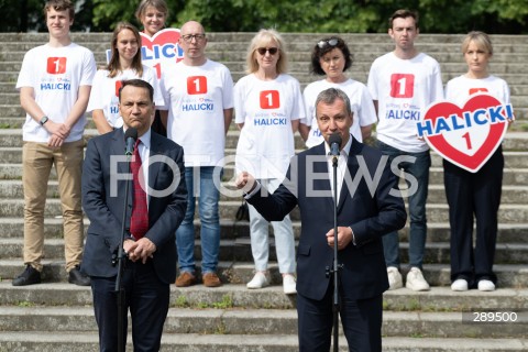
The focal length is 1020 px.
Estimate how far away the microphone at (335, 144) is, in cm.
564.1
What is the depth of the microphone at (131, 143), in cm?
592.2
